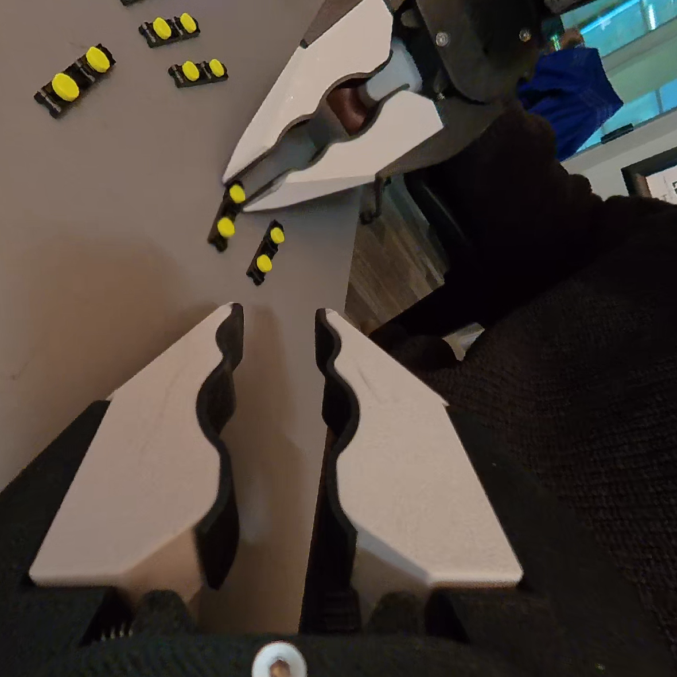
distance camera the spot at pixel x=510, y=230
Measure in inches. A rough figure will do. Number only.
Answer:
15
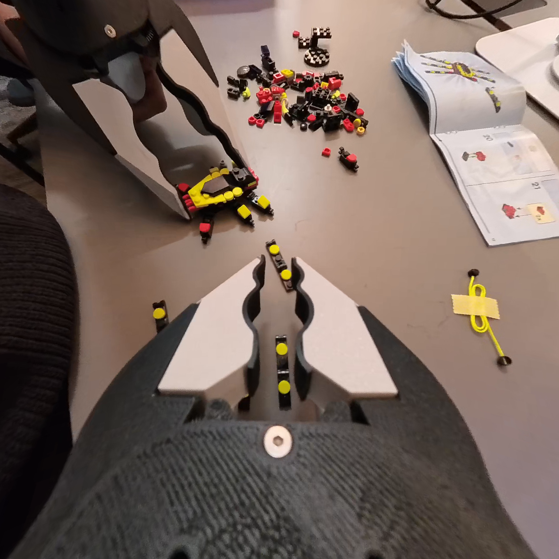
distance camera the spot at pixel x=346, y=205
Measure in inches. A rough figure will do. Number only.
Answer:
9
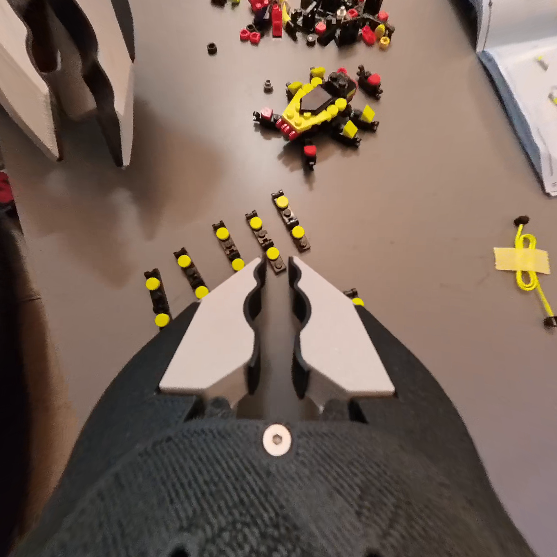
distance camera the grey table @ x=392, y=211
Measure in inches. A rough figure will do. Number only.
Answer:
6
